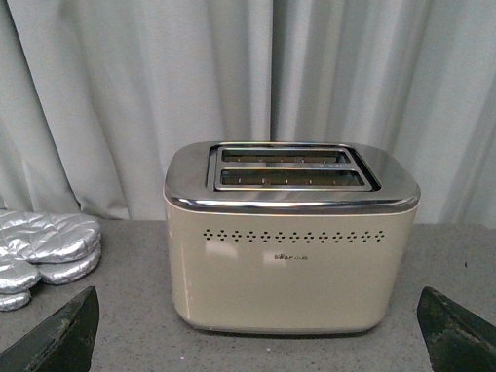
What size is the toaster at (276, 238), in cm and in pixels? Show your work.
Physical size ≈ 23.0 cm
Opposite edges: (169, 238), (407, 238)
Apparent size = 407 − 169 = 238 px
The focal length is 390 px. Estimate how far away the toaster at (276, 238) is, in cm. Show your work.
Distance = focal length × physical size / apparent size = 390 × 23.0 / 238 = 37.7 cm
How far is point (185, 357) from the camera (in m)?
0.414
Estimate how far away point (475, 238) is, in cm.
60.1
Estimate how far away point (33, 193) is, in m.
0.633
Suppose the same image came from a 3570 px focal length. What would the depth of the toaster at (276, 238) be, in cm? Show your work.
Distance = focal length × physical size / apparent size = 3570 × 23.0 / 238 = 345.0 cm
